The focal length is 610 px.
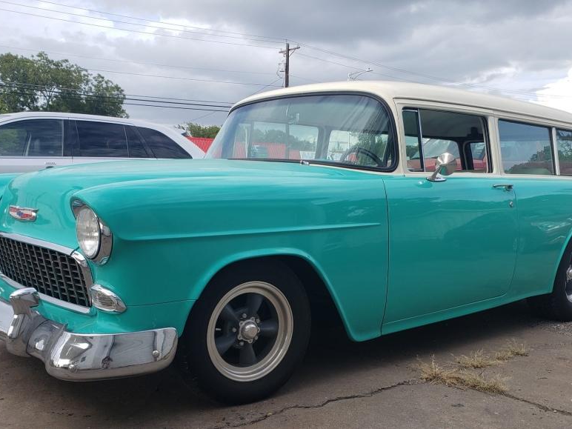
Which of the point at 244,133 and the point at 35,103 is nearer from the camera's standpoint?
the point at 244,133

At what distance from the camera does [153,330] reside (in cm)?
241

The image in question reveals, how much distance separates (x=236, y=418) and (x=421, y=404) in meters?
0.91

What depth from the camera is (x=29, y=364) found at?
3.35m

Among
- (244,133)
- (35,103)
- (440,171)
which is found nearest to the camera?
(440,171)

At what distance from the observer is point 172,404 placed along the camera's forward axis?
2822 mm

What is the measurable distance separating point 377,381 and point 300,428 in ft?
2.50

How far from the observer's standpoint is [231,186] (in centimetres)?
270

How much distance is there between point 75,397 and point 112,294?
0.83 meters

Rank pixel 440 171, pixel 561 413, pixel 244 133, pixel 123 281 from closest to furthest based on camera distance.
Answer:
pixel 123 281 → pixel 561 413 → pixel 440 171 → pixel 244 133

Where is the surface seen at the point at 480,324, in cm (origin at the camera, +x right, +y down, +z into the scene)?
(147, 83, 460)

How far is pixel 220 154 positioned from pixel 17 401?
2013 millimetres

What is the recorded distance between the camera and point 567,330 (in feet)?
14.6

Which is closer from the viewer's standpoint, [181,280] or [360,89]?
[181,280]

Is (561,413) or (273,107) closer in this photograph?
(561,413)

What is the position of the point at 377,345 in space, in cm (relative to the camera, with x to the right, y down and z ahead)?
(59, 84, 389)

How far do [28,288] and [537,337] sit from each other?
11.0ft

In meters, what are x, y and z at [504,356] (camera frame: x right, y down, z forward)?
(1.33, 0.86, 3.70)

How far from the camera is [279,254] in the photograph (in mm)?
2777

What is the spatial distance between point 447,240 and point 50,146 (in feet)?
15.8

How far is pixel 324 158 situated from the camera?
3.56 meters

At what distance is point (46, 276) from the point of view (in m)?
2.73

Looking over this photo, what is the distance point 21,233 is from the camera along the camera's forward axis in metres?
2.86
